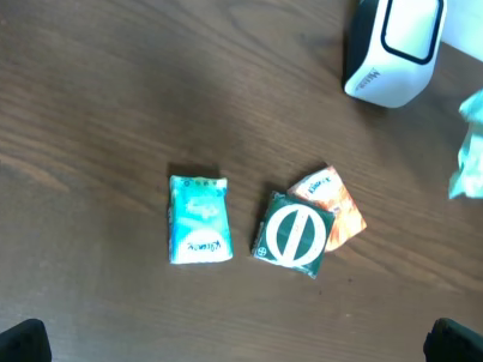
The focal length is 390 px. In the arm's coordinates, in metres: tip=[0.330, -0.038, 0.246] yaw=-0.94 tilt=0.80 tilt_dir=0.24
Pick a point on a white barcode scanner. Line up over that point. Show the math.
White barcode scanner: pixel (397, 23)
Going straight down, the gripper lands at: (120, 319)
Error right in the image ≈ 0.251 m
Error up in the image ≈ 0.308 m
Image right, in the arm's axes = (cos(yaw), sin(yaw)) = (cos(-0.94), sin(-0.94)) = (0.590, -0.808)
Image up, in the arm's axes = (-sin(yaw), cos(yaw)) = (0.808, 0.590)
Move = error right * image right + error up * image up = 0.251 * (0.590, -0.808) + 0.308 * (0.808, 0.590) = (0.397, -0.021) m
New position = tip + move = (0.330, -0.038) + (0.397, -0.021) = (0.727, -0.059) m
Length of the move = sqrt(0.397^2 + (-0.021)^2) = 0.398 m
Lined up before moving (within 0.02 m)? 0.398 >= 0.02, so no
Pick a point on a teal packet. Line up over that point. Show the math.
Teal packet: pixel (200, 233)
Going straight down, the gripper lands at: (120, 319)
Error right in the image ≈ 0.056 m
Error up in the image ≈ 0.072 m
Image right, in the arm's axes = (cos(yaw), sin(yaw)) = (cos(-0.94), sin(-0.94)) = (0.590, -0.808)
Image up, in the arm's axes = (-sin(yaw), cos(yaw)) = (0.808, 0.590)
Move = error right * image right + error up * image up = 0.056 * (0.590, -0.808) + 0.072 * (0.808, 0.590) = (0.091, -0.003) m
New position = tip + move = (0.330, -0.038) + (0.091, -0.003) = (0.421, -0.041) m
Length of the move = sqrt(0.091^2 + (-0.003)^2) = 0.091 m
Lined up before moving (within 0.02 m)? 0.091 >= 0.02, so no
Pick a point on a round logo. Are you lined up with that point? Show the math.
Round logo: pixel (307, 216)
Going straight down, the gripper lands at: (120, 319)
Error right in the image ≈ 0.154 m
Error up in the image ≈ 0.093 m
Image right, in the arm's axes = (cos(yaw), sin(yaw)) = (cos(-0.94), sin(-0.94)) = (0.590, -0.808)
Image up, in the arm's axes = (-sin(yaw), cos(yaw)) = (0.808, 0.590)
Move = error right * image right + error up * image up = 0.154 * (0.590, -0.808) + 0.093 * (0.808, 0.590) = (0.166, -0.070) m
New position = tip + move = (0.330, -0.038) + (0.166, -0.070) = (0.496, -0.108) m
Length of the move = sqrt(0.166^2 + (-0.070)^2) = 0.180 m
Lined up (within 0.02 m)? 0.180 >= 0.02, so no
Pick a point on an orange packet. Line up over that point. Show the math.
Orange packet: pixel (320, 189)
Going straight down, the gripper lands at: (120, 319)
Error right in the image ≈ 0.179 m
Error up in the image ≈ 0.126 m
Image right, in the arm's axes = (cos(yaw), sin(yaw)) = (cos(-0.94), sin(-0.94)) = (0.590, -0.808)
Image up, in the arm's axes = (-sin(yaw), cos(yaw)) = (0.808, 0.590)
Move = error right * image right + error up * image up = 0.179 * (0.590, -0.808) + 0.126 * (0.808, 0.590) = (0.207, -0.070) m
New position = tip + move = (0.330, -0.038) + (0.207, -0.070) = (0.537, -0.108) m
Length of the move = sqrt(0.207^2 + (-0.070)^2) = 0.219 m
Lined up before moving (within 0.02 m)? 0.219 >= 0.02, so no
